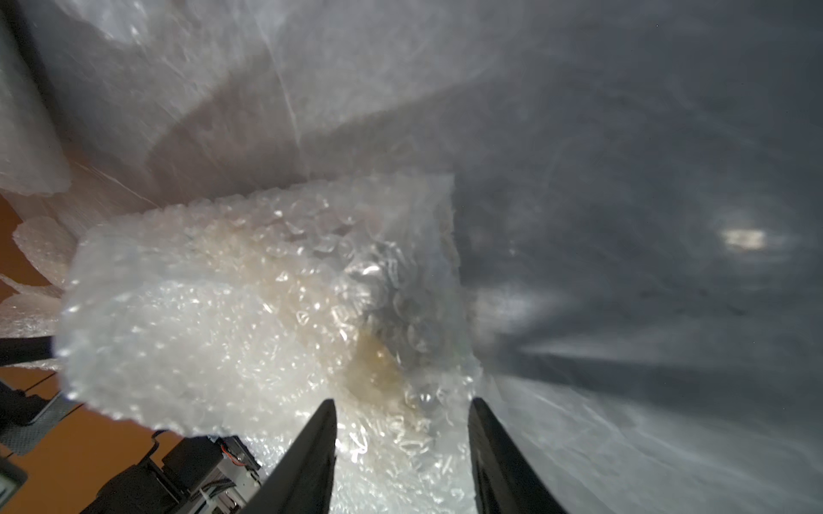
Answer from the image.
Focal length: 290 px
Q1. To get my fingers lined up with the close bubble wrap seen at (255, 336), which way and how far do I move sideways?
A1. From here, 6.2 centimetres to the left.

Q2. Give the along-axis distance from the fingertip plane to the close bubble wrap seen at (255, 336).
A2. The close bubble wrap seen at (255, 336) is 2.9 centimetres ahead.

